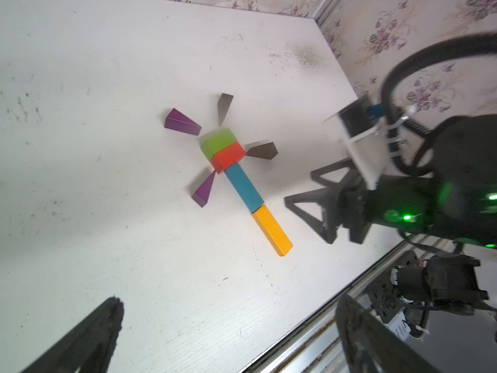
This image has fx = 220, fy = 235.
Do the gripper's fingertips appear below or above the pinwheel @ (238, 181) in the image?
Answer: below
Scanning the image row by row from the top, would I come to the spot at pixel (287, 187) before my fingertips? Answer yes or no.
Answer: yes
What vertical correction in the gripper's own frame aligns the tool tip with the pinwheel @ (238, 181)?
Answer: 9.0 cm down
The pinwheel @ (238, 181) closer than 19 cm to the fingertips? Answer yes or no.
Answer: no
